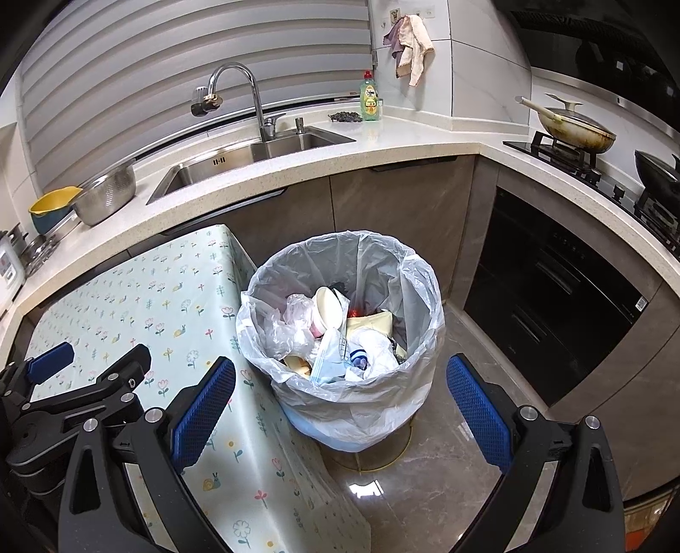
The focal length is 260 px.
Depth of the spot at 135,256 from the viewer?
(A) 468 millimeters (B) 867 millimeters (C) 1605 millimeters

A

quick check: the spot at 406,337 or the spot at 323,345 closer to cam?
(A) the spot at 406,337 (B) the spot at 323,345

B

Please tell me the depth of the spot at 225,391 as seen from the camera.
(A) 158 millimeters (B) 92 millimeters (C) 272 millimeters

B

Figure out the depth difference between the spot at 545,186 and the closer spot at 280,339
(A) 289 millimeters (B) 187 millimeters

B

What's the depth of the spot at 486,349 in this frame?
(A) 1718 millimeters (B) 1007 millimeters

B

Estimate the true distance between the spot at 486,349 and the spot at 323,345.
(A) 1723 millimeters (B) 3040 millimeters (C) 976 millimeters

C

